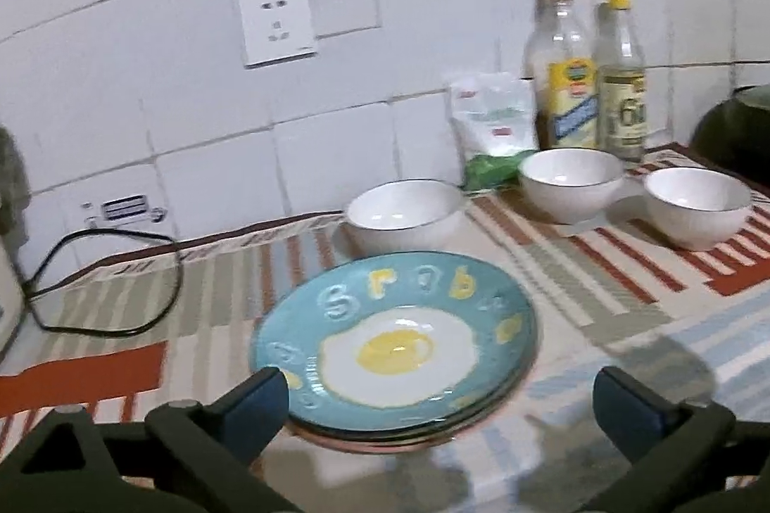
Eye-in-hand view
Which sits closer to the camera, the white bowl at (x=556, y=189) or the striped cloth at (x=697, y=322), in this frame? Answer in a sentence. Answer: Depth-wise, of the white bowl at (x=556, y=189) and the striped cloth at (x=697, y=322), the nearer is the striped cloth.
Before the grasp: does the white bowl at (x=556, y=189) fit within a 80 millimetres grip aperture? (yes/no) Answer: no
